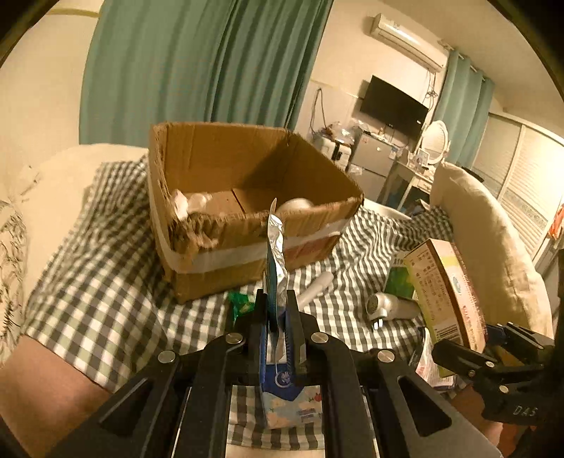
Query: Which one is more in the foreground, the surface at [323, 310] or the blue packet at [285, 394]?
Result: the blue packet at [285, 394]
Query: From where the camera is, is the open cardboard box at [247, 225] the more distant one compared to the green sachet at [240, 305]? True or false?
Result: false
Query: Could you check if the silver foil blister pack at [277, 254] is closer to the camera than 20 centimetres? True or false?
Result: true
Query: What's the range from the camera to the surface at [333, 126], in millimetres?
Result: 1684 millimetres
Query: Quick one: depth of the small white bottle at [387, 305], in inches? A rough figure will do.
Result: 11 inches
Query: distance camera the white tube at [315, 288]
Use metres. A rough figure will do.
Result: 0.31 metres
